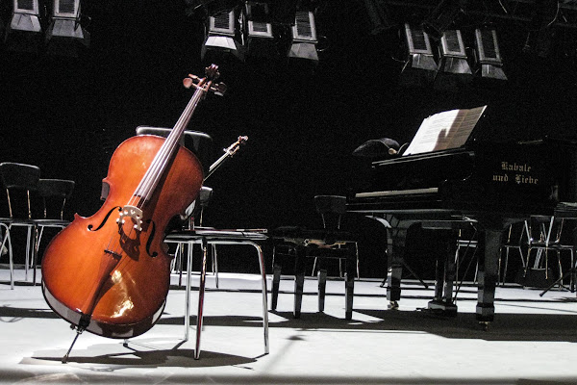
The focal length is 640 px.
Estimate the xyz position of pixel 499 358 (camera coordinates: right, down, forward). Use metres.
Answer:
(0.88, 0.69, 2.66)

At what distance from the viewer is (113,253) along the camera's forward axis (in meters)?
1.98

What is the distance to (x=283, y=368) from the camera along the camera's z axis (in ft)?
7.32

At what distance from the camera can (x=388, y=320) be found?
379 cm

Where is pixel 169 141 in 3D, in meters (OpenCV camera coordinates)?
(-0.41, -0.18, 2.18)

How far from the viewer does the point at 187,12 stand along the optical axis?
6590 millimetres

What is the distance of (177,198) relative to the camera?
2166 millimetres

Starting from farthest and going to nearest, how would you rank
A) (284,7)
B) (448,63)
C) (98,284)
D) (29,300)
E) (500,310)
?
(448,63), (284,7), (500,310), (29,300), (98,284)

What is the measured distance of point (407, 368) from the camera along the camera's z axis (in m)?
2.36

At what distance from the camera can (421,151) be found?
4.07 m

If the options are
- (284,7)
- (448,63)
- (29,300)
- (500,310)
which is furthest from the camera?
(448,63)

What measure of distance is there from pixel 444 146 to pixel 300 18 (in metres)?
4.00

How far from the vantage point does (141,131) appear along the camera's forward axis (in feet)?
11.3

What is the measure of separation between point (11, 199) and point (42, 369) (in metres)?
5.90

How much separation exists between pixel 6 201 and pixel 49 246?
19.6 ft

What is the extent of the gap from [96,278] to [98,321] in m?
0.13

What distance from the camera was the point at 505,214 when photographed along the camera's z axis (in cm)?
356

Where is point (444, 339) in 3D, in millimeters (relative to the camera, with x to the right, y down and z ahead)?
(775, 728, 3166)

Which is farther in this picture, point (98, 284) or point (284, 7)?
point (284, 7)

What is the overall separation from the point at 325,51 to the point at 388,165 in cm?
406

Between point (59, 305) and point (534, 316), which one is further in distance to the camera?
point (534, 316)

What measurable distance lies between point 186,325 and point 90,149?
531 centimetres
